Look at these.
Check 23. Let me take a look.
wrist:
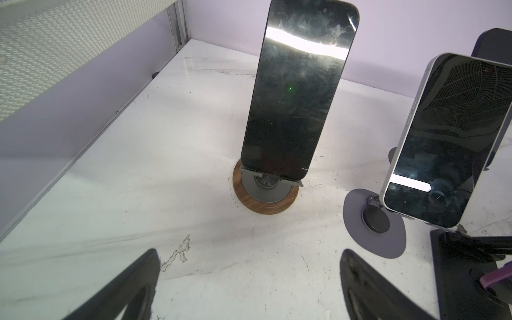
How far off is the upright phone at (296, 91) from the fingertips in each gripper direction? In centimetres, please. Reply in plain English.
Shift 4.3 centimeters to the right, 6.5 centimeters up and 10.8 centimeters forward.
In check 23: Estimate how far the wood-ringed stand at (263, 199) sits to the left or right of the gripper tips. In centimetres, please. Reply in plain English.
Best guess: 1.8 centimeters to the right.
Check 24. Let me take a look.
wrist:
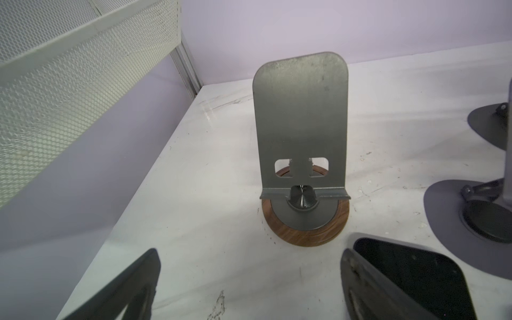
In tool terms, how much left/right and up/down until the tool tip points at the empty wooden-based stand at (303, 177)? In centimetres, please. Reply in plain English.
4.4 centimeters to the right and 0.8 centimeters up.
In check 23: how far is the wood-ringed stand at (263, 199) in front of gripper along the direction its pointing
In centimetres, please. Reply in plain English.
12.5 centimeters.
